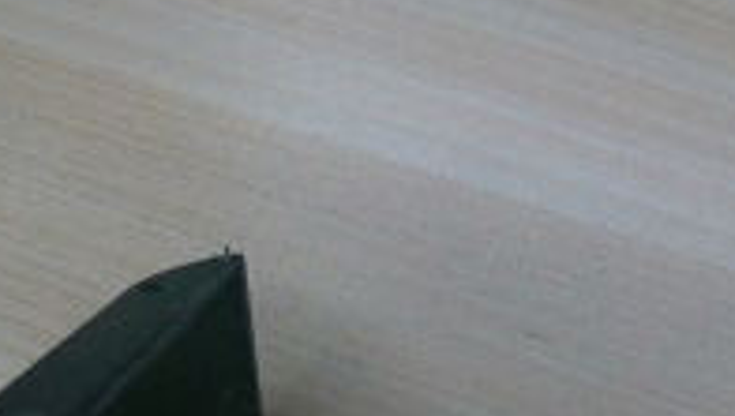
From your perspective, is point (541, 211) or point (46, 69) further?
point (46, 69)

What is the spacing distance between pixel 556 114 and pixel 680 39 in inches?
0.99

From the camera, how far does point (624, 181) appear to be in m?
0.114

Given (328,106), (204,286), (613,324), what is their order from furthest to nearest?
1. (328,106)
2. (613,324)
3. (204,286)

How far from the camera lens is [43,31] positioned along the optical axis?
14.7 centimetres

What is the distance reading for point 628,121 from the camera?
0.119 meters

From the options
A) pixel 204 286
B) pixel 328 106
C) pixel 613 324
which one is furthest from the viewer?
pixel 328 106

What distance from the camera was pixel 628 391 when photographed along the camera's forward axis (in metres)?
0.099

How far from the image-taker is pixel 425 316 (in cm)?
10.9

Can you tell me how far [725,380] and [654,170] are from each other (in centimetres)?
3.3

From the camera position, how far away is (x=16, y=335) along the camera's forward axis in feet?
0.388

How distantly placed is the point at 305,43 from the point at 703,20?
2.55 inches

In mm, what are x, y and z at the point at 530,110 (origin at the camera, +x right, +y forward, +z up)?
(25, 123, 15)

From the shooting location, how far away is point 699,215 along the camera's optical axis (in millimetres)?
109

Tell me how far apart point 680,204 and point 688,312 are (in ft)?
0.055

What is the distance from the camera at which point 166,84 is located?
137 millimetres

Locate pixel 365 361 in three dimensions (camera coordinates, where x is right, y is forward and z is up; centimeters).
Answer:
(0.0, 10.7, -2.0)

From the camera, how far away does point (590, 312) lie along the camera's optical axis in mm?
105

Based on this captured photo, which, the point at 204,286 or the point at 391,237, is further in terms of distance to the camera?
the point at 391,237

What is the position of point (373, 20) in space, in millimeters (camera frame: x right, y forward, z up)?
(2, 137, 31)

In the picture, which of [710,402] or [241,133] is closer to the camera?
[710,402]
